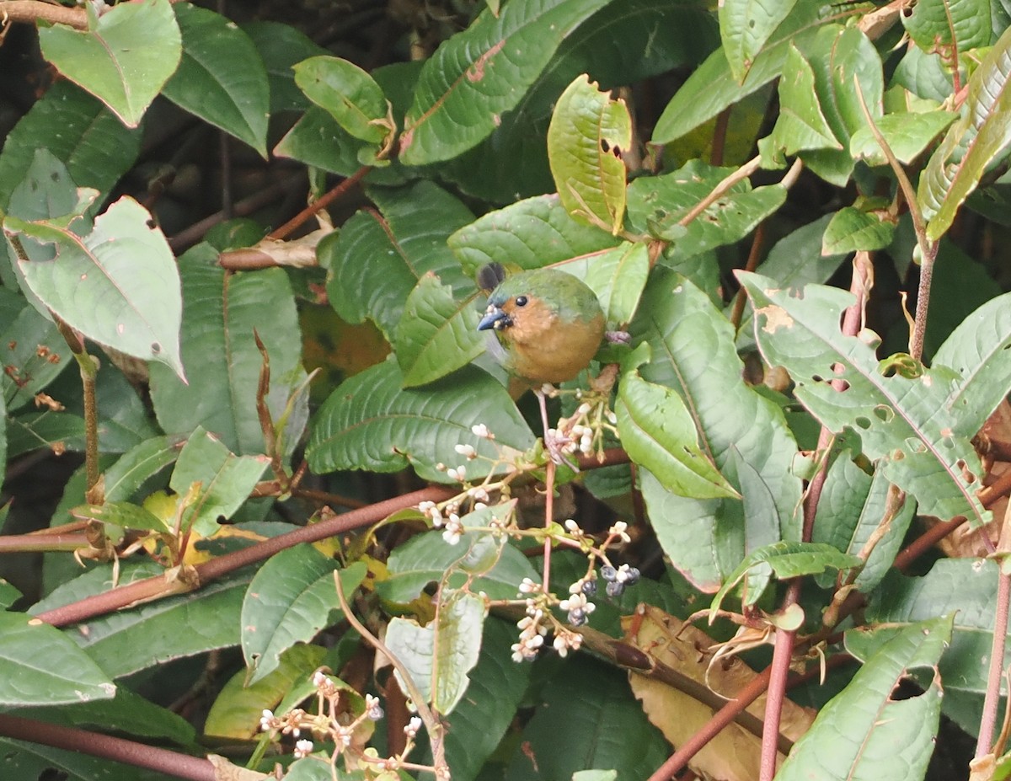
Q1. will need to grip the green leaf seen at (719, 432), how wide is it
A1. 5.4 cm.

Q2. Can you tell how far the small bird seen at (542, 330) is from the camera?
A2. 57.9 cm.

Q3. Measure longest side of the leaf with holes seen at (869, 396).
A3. 11.7 cm.

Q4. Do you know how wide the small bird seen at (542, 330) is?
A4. 4.1 cm.

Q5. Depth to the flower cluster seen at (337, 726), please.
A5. 51.1 cm.

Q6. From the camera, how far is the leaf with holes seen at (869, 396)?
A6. 52.4 cm.

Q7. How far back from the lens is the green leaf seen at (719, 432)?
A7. 55.9 cm.

